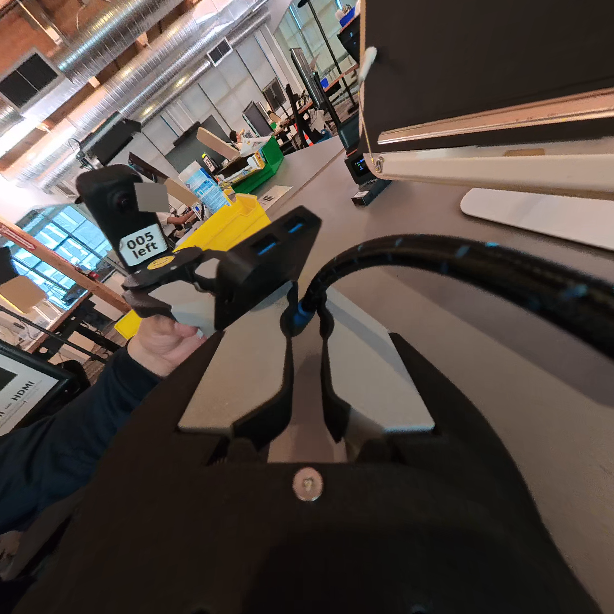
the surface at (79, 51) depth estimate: 3043 mm
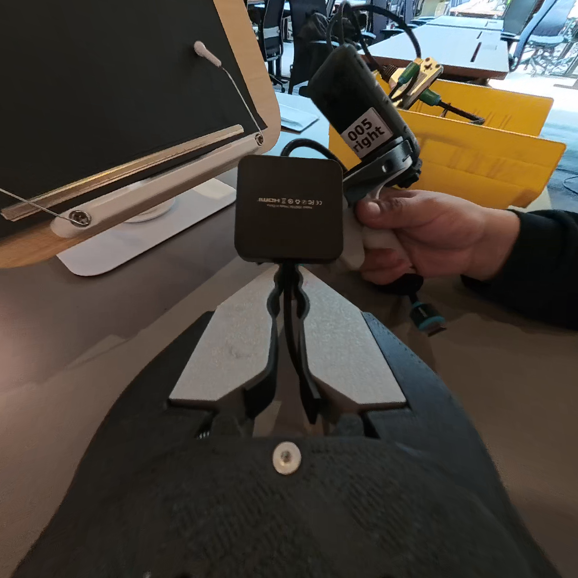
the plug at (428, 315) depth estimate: 205 mm
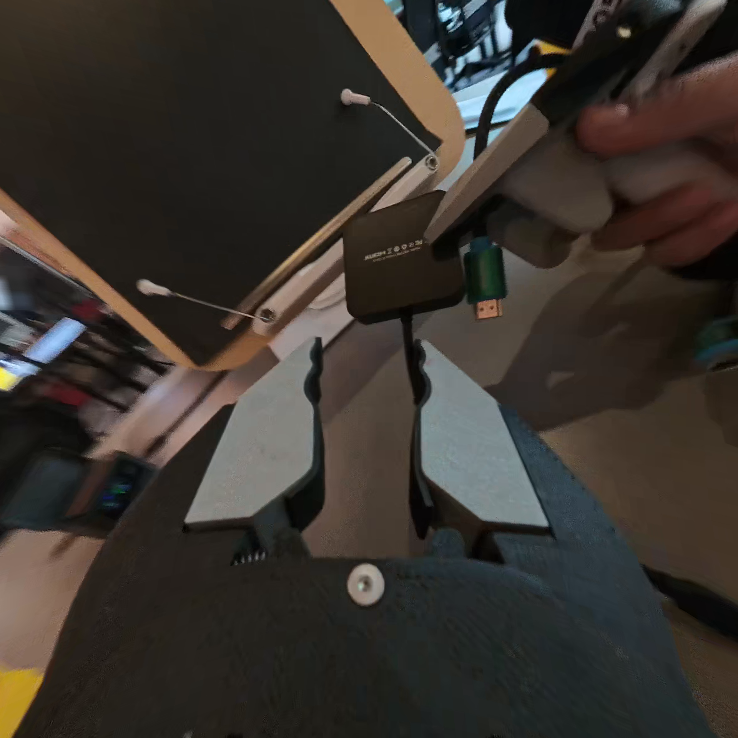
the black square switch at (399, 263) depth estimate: 159 mm
